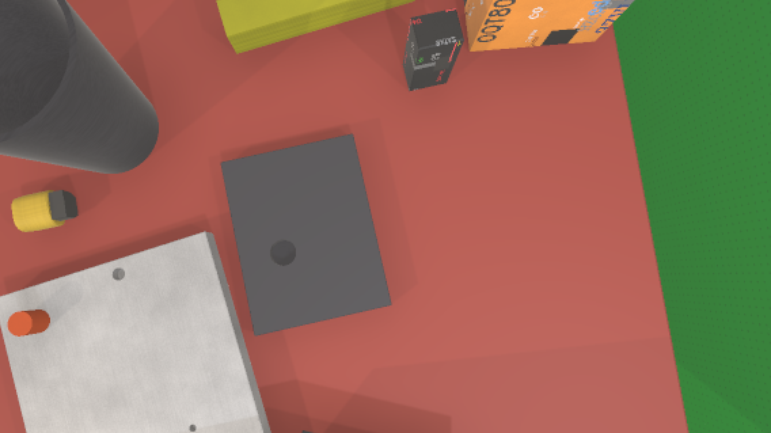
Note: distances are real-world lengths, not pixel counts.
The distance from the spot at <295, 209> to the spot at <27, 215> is 16.0 centimeters.
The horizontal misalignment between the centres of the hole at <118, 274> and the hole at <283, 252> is 9.8 centimeters.
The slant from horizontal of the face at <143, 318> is 0 deg.
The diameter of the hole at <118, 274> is 0.8 centimeters.
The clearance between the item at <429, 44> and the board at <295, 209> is 4.8 centimeters.
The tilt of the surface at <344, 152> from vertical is 90 deg.
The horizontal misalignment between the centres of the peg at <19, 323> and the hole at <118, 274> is 5.4 centimeters.
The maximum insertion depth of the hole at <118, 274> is 0.7 centimeters.
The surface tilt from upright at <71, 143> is 6 deg.
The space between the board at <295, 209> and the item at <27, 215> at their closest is 9.6 centimeters.
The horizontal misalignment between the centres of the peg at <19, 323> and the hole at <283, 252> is 14.9 centimeters.
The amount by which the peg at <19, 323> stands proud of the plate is 1.6 centimeters.
